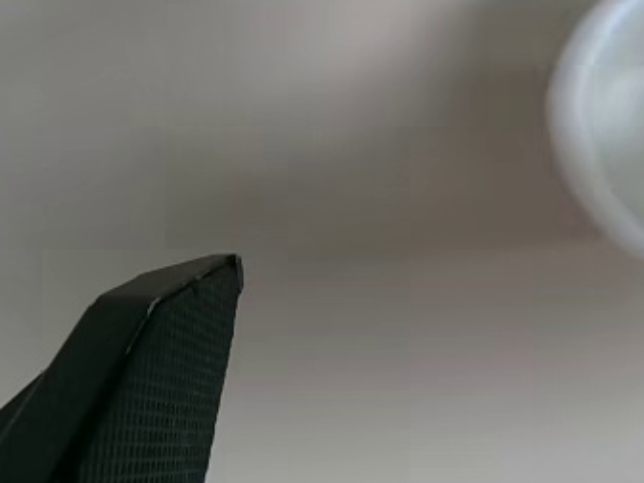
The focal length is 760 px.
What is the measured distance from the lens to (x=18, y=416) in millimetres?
67

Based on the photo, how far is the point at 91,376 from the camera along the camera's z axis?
69 mm

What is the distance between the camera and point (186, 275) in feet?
0.298

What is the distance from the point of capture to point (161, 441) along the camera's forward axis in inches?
3.06

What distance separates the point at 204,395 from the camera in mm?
93

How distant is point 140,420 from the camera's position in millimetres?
73

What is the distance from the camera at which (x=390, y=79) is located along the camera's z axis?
249 millimetres
